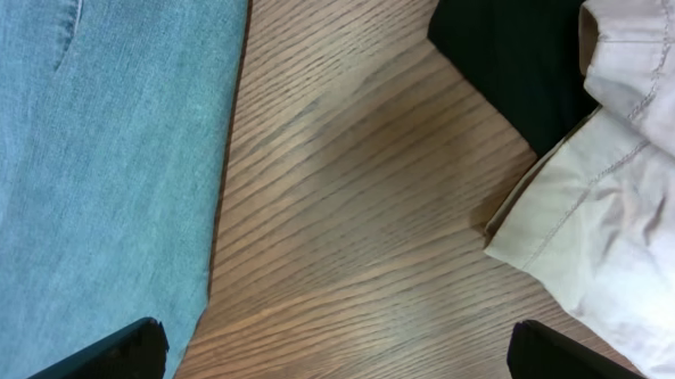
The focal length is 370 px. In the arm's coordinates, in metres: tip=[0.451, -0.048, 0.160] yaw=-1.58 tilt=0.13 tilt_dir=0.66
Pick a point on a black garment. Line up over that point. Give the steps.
Black garment: at (505, 39)
Spot straight below the gripper: (358, 177)
Offset right in the picture: about 0.080 m
Offset up in the picture: about 0.086 m
Picture right, in the arm's axes = (cos(yaw), sin(yaw)) = (cos(-1.58), sin(-1.58)) = (-0.009, -1.000)
Picture up, in the arm's axes = (-sin(yaw), cos(yaw)) = (1.000, -0.009)
Move = offset right * picture right + offset up * picture up = 0.080 * (-0.009, -1.000) + 0.086 * (1.000, -0.009) = (0.085, -0.081) m
Goal = tip + move = (0.451, -0.048) + (0.085, -0.081) = (0.536, -0.129) m
Length of the move = sqrt(0.085^2 + (-0.081)^2) = 0.117 m
Lined up already (within 0.02 m)? 0.117 >= 0.02, so no
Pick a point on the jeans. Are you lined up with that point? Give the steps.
Jeans: at (106, 73)
Spot straight below the gripper: (358, 177)
Offset right in the picture: about -0.168 m
Offset up in the picture: about 0.066 m
Picture right, in the arm's axes = (cos(yaw), sin(yaw)) = (cos(-1.58), sin(-1.58)) = (-0.009, -1.000)
Picture up, in the arm's axes = (-sin(yaw), cos(yaw)) = (1.000, -0.009)
Move = offset right * picture right + offset up * picture up = -0.168 * (-0.009, -1.000) + 0.066 * (1.000, -0.009) = (0.068, 0.167) m
Goal = tip + move = (0.451, -0.048) + (0.068, 0.167) = (0.519, 0.119) m
Length of the move = sqrt(0.068^2 + 0.167^2) = 0.180 m
Lined up (within 0.02 m)? 0.180 >= 0.02, so no
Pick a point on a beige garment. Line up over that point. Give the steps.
Beige garment: at (602, 229)
Spot straight below the gripper: (358, 177)
Offset right in the picture: about 0.148 m
Offset up in the picture: about -0.020 m
Picture right, in the arm's axes = (cos(yaw), sin(yaw)) = (cos(-1.58), sin(-1.58)) = (-0.009, -1.000)
Picture up, in the arm's axes = (-sin(yaw), cos(yaw)) = (1.000, -0.009)
Move = offset right * picture right + offset up * picture up = 0.148 * (-0.009, -1.000) + (-0.020) * (1.000, -0.009) = (-0.021, -0.148) m
Goal = tip + move = (0.451, -0.048) + (-0.021, -0.148) = (0.430, -0.196) m
Length of the move = sqrt((-0.021)^2 + (-0.148)^2) = 0.149 m
Lined up already (within 0.02 m)? 0.149 >= 0.02, so no
